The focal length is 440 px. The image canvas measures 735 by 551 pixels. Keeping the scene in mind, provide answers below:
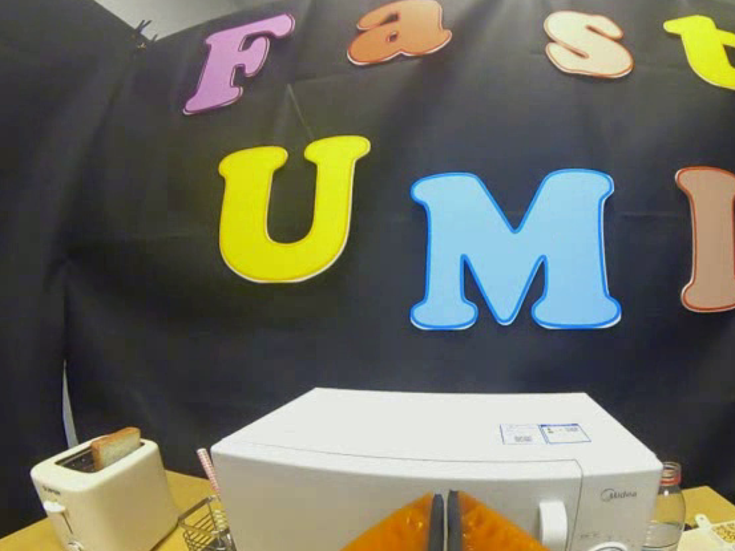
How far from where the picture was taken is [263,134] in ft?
2.821

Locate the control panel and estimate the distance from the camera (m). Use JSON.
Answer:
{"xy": [610, 519], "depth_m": 0.243}

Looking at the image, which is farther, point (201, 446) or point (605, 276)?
point (201, 446)

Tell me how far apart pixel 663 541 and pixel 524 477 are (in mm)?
183

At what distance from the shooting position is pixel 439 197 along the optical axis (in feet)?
2.375

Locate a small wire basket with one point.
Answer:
[211,538]

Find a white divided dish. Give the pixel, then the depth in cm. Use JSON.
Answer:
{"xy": [734, 549], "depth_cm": 28.6}

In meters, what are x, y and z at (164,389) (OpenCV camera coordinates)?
(-0.438, 0.253, 0.815)

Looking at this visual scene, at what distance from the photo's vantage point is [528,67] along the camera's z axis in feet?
2.341

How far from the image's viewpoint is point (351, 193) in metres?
0.780

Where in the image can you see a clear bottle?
(662, 525)

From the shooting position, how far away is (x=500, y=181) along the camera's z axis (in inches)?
27.44

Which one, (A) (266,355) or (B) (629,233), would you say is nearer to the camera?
(B) (629,233)

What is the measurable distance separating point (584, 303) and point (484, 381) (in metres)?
0.218

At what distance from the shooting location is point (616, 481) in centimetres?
24.5

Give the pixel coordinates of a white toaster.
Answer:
(105,501)

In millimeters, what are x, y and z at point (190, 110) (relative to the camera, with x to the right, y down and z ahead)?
(-445, -460, 927)

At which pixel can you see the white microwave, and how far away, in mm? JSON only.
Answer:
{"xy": [392, 466], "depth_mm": 300}

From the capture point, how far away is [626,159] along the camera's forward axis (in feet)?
2.067

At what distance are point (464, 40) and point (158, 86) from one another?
30.24 inches

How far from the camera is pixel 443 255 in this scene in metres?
0.708

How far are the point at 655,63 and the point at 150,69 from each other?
4.028 ft
